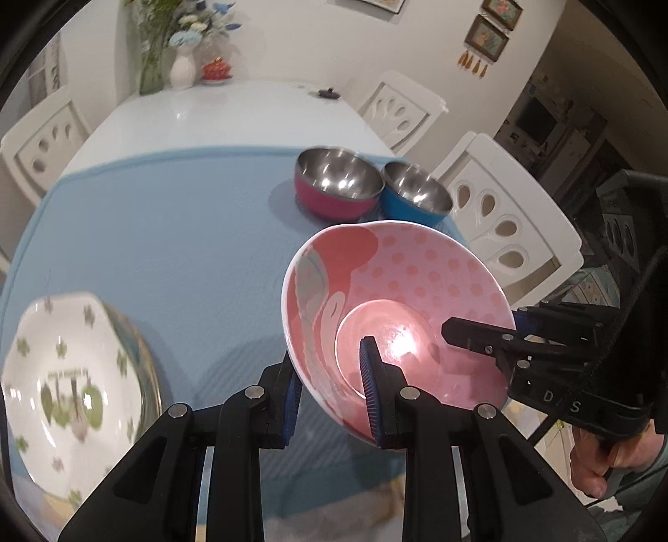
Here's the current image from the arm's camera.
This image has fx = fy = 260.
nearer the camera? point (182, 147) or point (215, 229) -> Point (215, 229).
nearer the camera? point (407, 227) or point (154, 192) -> Point (407, 227).
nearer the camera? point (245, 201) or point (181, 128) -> Point (245, 201).
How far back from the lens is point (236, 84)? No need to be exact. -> 65 cm.
